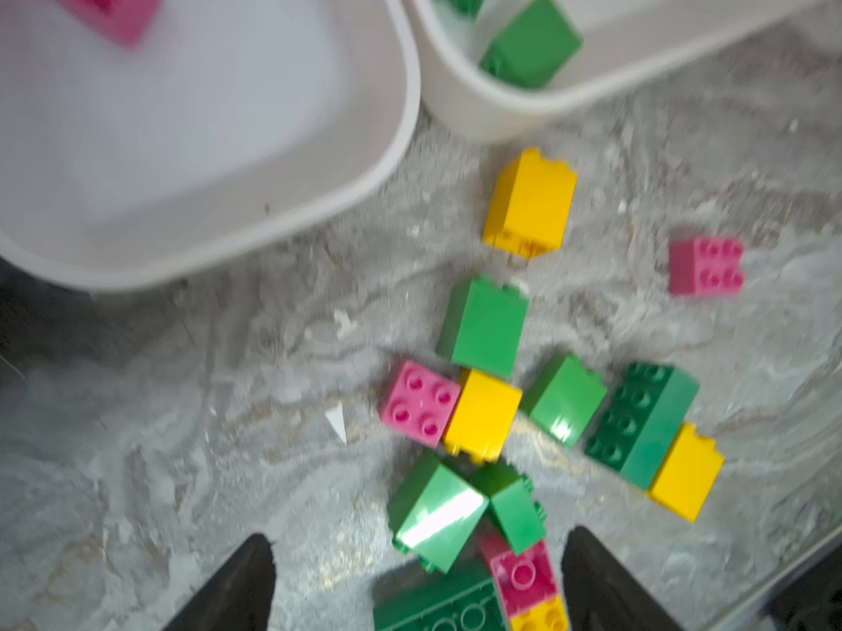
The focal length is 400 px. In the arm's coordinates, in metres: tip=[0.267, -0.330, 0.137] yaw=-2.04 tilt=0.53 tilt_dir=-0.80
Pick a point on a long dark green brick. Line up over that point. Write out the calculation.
Long dark green brick: at (438, 625)
Where the gripper would land: (367, 431)
Gap right in the image ≈ 0.035 m
Gap up in the image ≈ -0.091 m
Image right, in the arm's axes = (cos(yaw), sin(yaw)) = (cos(-2.04), sin(-2.04)) = (-0.452, -0.892)
Image up, in the arm's axes = (-sin(yaw), cos(yaw)) = (0.892, -0.452)
Move = gap right × image right + gap up × image up = 0.035 × (-0.452, -0.892) + (-0.091) × (0.892, -0.452) = (-0.097, 0.010) m
New position = tip + move = (0.267, -0.330) + (-0.097, 0.010) = (0.170, -0.320) m
Distance to move = √((-0.097)² + 0.010²) = 0.098 m
Lined up to begin with (within 0.02 m)? 0.098 ≥ 0.02, so no
